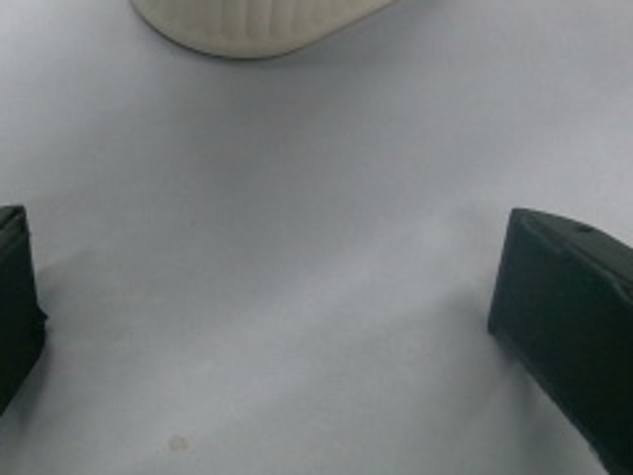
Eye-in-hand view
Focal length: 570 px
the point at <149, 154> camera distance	11 cm
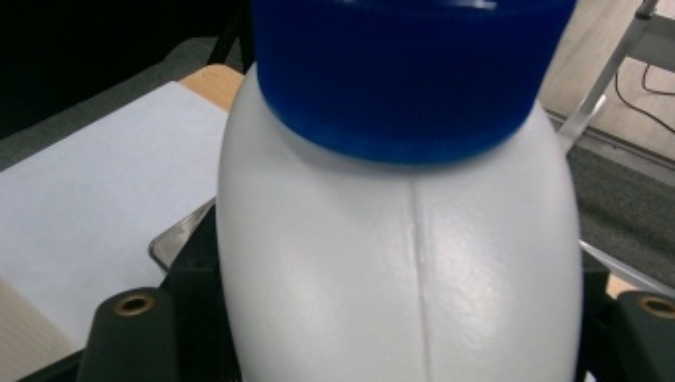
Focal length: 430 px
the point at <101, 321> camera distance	6 cm
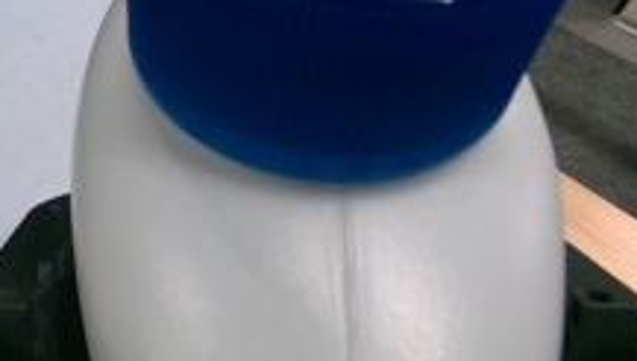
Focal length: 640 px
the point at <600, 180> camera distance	124 cm
